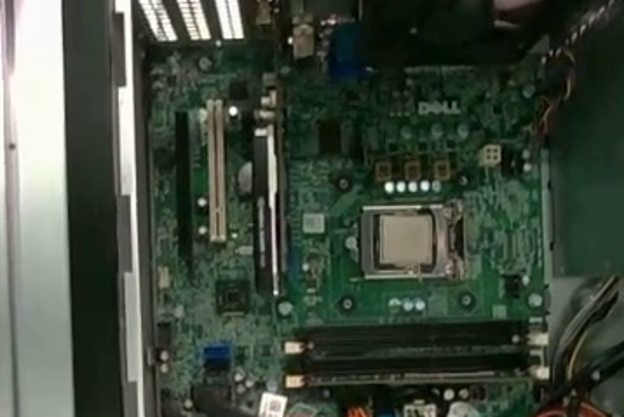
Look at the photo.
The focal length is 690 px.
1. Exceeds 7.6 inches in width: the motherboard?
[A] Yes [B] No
[A] Yes
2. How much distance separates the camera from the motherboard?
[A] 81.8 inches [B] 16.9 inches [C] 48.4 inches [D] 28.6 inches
[B] 16.9 inches
